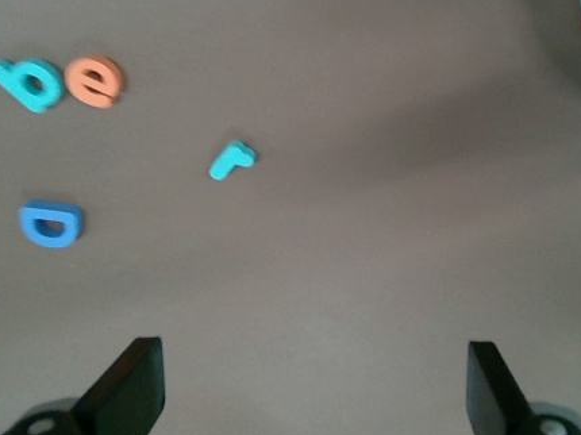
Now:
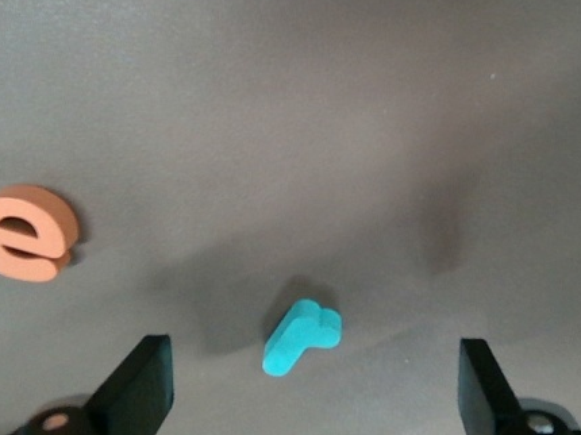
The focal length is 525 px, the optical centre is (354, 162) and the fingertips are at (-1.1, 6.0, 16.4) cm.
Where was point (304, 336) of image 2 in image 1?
[233, 157]
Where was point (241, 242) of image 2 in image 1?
[206, 103]
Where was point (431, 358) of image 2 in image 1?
[311, 186]
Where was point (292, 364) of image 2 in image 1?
[226, 173]
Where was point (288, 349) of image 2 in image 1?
[224, 164]
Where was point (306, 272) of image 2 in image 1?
[239, 125]
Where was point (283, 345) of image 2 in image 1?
[221, 161]
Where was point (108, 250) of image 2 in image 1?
[137, 96]
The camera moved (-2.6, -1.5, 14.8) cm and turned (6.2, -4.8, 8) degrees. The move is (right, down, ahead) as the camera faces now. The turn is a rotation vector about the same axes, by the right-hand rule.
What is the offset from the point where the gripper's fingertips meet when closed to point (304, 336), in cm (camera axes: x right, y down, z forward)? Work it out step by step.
In image 1: (233, 157)
Lens distortion: small
Corrected for the turn = (233, 157) rotated by (-6.2, 4.8, -8) degrees = (282, 227)
Parallax in y = 227 - 336 = -109 px
Pixels from centre = 227 - 162 = 65 px
Depth = (focal length · move down - pixels from centre · move ahead) / parallax = (525 · (-1.5) - 65 · 14.8) / (-109) = (-787.5 - 962) / (-109) = -1749.5 / (-109) = 16.1 cm
Right of the camera = (x - centre x) · depth / focal length = (304 - 354) · 16.1 / 525 = -1.5 cm
Down from the camera = (y - centre y) · depth / focal length = (336 - 162) · 16.1 / 525 = 5.3 cm
From the fingertips = (right, down, depth) - fingertips = (-1.5, 5.3, 16.1) - (-1.1, 6.0, 16.4) = (-0.4, -0.7, -0.3) cm
Between the fingers? yes
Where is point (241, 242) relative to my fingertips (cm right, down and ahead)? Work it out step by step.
In image 1: (206, 103)
Lens distortion: small
Corrected for the turn = (206, 103) rotated by (-6.2, 4.8, -8) degrees = (250, 178)
Parallax in y = 178 - 242 = -64 px
Pixels from centre = 178 - 162 = 16 px
Depth = (focal length · move down - pixels from centre · move ahead) / parallax = (525 · (-1.5) - 16 · 14.8) / (-64) = (-787.5 - 236.8) / (-64) = -1024.3 / (-64) = 16.0 cm
Right of the camera = (x - centre x) · depth / focal length = (241 - 354) · 16.0 / 525 = -3.4 cm
Down from the camera = (y - centre y) · depth / focal length = (242 - 162) · 16.0 / 525 = 2.4 cm
From the fingertips = (right, down, depth) - fingertips = (-3.4, 2.4, 16.0) - (-1.1, 6.0, 16.4) = (-2.3, -3.6, -0.4) cm
Between the fingers? no
